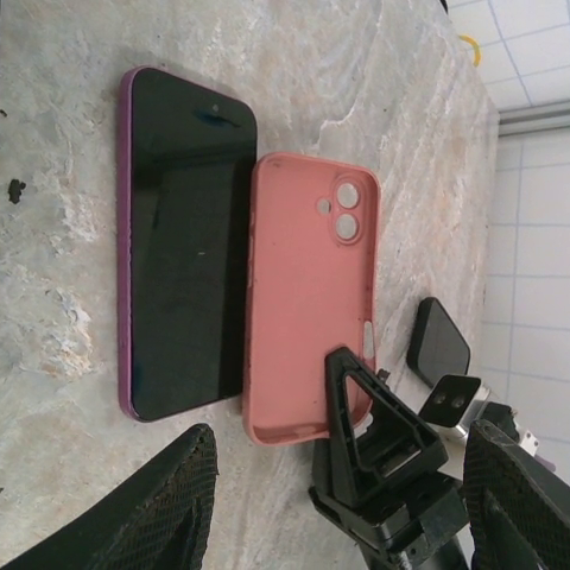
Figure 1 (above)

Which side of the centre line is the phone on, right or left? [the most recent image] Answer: left
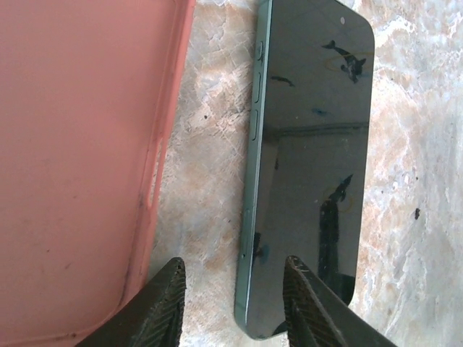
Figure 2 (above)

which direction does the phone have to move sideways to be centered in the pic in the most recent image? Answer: left
